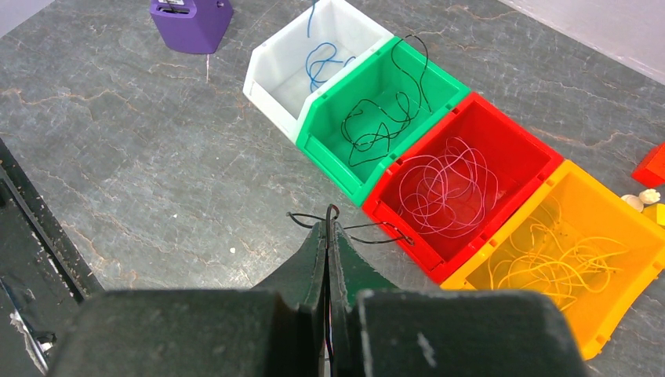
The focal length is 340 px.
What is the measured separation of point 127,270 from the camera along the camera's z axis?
435 mm

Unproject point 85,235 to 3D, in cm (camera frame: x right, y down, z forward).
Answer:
(-33.6, 6.3, 46.0)

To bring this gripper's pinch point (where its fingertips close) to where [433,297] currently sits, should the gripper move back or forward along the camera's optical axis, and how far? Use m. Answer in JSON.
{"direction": "back", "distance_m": 0.116}

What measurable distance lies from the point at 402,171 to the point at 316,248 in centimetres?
27.9

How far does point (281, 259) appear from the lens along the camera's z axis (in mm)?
420

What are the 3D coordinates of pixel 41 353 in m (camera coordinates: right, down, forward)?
(-0.348, 0.197, 0.405)

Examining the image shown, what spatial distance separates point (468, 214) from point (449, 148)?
0.278 ft

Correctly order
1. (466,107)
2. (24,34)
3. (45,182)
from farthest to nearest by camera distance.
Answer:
(24,34)
(45,182)
(466,107)

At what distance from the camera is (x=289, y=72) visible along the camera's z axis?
0.506m

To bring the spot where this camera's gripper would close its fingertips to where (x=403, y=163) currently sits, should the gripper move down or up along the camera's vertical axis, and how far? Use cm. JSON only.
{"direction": "up", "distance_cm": 4.4}

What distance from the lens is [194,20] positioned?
503mm

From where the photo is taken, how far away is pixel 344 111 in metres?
0.447

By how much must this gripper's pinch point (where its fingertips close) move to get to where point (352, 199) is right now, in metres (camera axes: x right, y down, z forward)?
(0.027, -0.005, 0.254)

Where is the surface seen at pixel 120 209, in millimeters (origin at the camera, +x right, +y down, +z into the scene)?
(-293, 28, 468)

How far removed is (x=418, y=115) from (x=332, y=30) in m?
0.182

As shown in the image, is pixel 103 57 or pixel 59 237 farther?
pixel 103 57

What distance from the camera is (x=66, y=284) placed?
1.435 feet

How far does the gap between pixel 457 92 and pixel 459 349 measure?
1.331 ft

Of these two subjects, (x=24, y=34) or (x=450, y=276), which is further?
(x=24, y=34)

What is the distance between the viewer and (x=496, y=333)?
3.1 centimetres

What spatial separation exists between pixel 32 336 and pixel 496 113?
0.610m

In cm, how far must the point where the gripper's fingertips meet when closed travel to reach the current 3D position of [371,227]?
27.9

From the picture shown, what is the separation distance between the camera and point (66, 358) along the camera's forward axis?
0.030 metres

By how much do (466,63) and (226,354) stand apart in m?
0.548

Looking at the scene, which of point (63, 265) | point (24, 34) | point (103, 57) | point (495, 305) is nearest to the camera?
point (495, 305)

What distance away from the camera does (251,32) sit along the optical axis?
563 millimetres

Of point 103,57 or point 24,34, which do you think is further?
point 24,34
